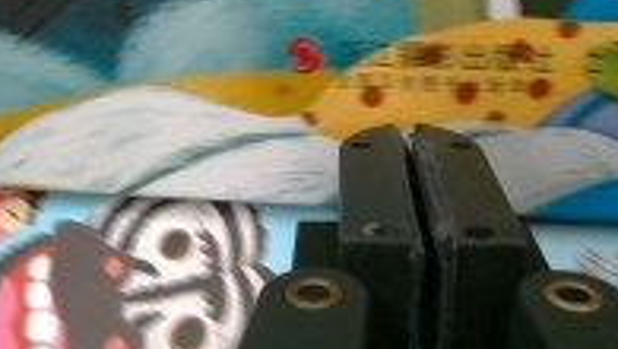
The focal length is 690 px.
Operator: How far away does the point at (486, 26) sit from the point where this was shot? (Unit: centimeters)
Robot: 12.1 cm
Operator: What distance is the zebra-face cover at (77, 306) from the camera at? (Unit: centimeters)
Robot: 13.2 cm
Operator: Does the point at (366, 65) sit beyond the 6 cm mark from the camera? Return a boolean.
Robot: True
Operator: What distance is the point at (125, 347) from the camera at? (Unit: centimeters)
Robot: 12.7 cm
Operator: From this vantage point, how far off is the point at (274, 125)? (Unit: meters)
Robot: 0.137 m
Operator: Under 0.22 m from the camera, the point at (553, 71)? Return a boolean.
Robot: True
